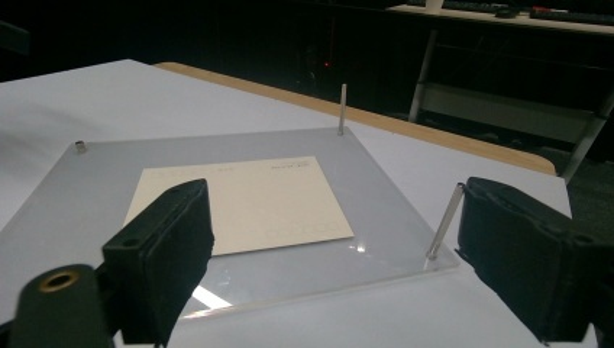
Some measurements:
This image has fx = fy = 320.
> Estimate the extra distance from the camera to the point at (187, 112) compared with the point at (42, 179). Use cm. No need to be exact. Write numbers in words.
Fifteen centimetres
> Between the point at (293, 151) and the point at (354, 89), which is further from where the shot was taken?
The point at (354, 89)
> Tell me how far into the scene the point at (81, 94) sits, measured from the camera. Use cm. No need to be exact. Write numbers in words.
Forty-nine centimetres
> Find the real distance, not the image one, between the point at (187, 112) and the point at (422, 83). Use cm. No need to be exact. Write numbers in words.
One hundred forty-seven centimetres
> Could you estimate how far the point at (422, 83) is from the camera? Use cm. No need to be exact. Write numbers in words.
One hundred sixty-four centimetres
